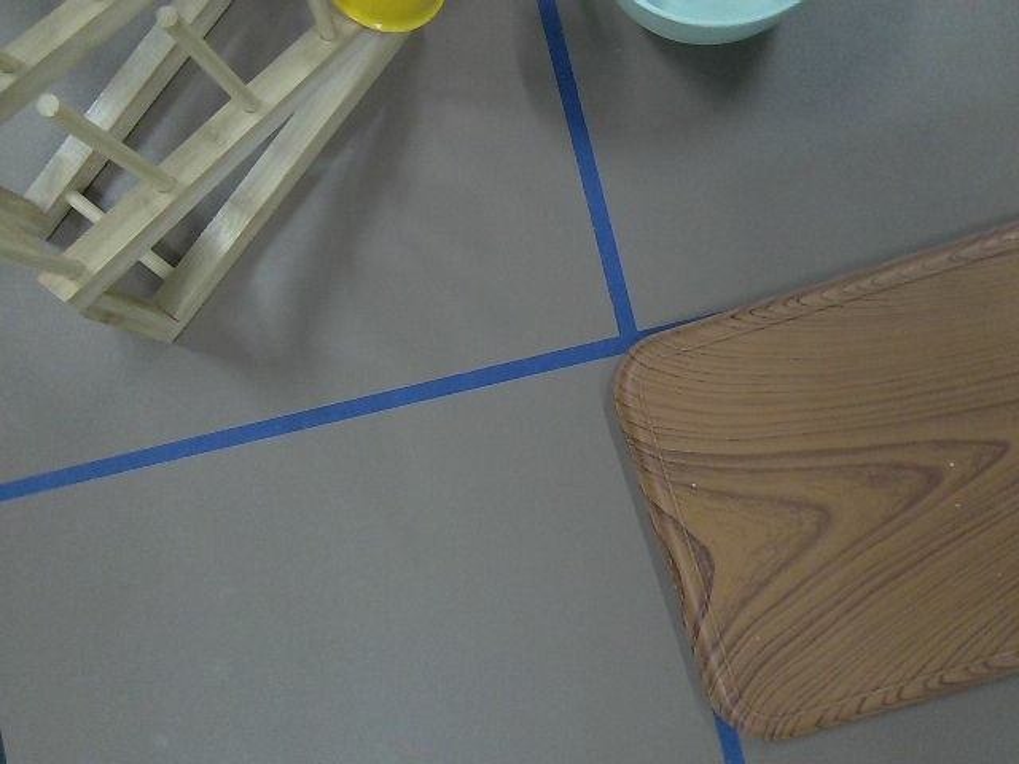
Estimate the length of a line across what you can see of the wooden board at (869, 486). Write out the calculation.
Actual span ≈ 21.4 cm
Edge pixels: (809, 289), (934, 694)
Span in the image = √((934 − 809)² + (694 − 289)²) = 424 px
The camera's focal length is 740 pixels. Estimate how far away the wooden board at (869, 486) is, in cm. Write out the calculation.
Distance from the camera = focal length × actual span / span in the image = 740 × 21.4 / 424 = 37.3 cm
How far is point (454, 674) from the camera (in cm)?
40.2
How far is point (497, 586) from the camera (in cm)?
40.4
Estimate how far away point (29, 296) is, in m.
0.44
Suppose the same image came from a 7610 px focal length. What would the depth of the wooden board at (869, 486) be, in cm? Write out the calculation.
Distance from the camera = focal length × actual span / span in the image = 7610 × 21.4 / 424 = 384.1 cm
